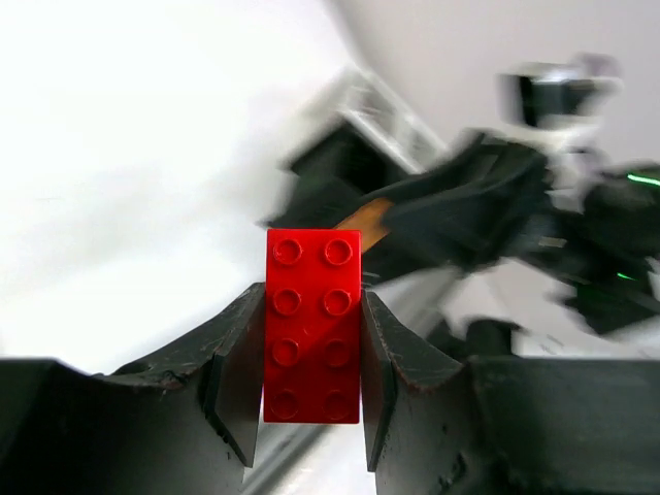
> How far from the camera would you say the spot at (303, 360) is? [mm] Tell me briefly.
Along the camera's viewing axis, the spot at (303, 360) is 128 millimetres out.
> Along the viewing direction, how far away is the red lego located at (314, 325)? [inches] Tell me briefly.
The red lego located at (314, 325) sits 5.1 inches from the camera.
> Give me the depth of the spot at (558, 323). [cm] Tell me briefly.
The estimated depth of the spot at (558, 323) from the camera is 76.9 centimetres.
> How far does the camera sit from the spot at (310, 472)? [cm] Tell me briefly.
Measured from the camera, the spot at (310, 472) is 44.3 centimetres away.
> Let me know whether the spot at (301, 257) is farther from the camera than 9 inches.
No
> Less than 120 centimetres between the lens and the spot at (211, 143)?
Yes
